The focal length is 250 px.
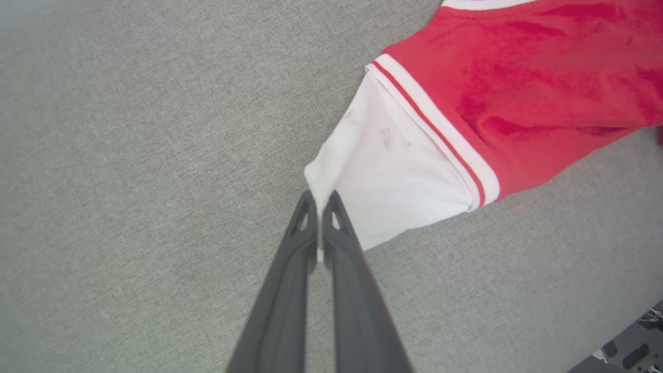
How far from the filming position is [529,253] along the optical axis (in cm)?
18.2

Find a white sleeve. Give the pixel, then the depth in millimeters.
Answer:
[393, 171], 162 millimeters

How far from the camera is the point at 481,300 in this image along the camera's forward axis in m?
0.180

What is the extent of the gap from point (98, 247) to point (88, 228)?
0.016 metres

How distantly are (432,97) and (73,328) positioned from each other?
0.999ft

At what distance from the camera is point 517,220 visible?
0.182 metres

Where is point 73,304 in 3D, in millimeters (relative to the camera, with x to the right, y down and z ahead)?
(-188, 93, 173)

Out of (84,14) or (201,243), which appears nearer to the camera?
(201,243)

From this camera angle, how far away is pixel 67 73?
196 millimetres

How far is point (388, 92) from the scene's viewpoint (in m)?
0.172

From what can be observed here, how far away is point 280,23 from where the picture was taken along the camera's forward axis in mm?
195

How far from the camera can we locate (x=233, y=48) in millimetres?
193

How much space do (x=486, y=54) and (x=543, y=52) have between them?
0.042 metres

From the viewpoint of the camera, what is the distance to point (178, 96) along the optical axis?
18.8cm

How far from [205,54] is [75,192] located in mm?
142

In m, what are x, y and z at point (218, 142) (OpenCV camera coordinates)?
(-0.081, -0.025, 0.183)
